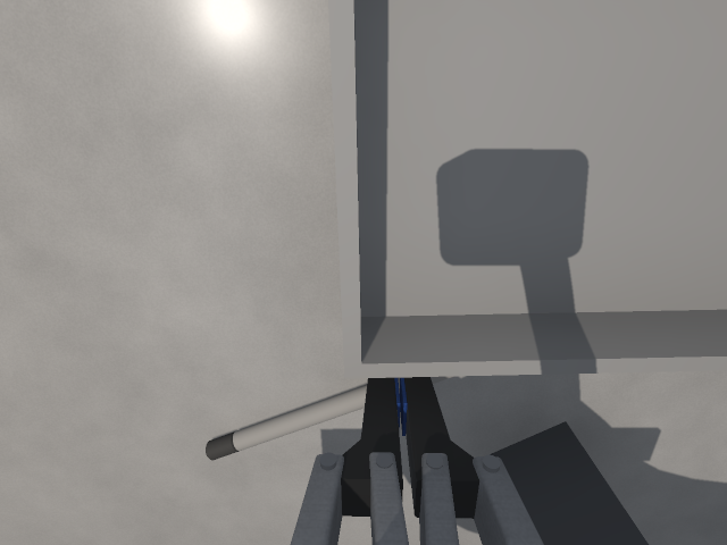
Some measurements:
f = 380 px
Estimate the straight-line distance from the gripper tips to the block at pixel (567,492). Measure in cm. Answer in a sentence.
Measured from the fingertips, the block at pixel (567,492) is 7.9 centimetres away.
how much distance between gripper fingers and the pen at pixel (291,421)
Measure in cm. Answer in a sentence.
Measured from the fingertips, the pen at pixel (291,421) is 5.0 centimetres away.
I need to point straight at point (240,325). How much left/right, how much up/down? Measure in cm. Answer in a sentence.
For the TCP to aim directly at point (240,325), the required in-plane correction is 6.3 centimetres left and 1.9 centimetres up.
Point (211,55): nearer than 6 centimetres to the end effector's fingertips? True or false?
False
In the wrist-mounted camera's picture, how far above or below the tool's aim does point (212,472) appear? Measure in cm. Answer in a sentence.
In the wrist camera image, the vertical offset of point (212,472) from the gripper's pointing line is 6.2 centimetres down.
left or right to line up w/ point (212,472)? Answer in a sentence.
From the hand's current position, point (212,472) is to the left.
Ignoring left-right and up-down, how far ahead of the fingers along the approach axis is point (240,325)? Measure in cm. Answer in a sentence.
In the pointing direction, the distance still to close between the jaws and point (240,325) is 1.2 centimetres.
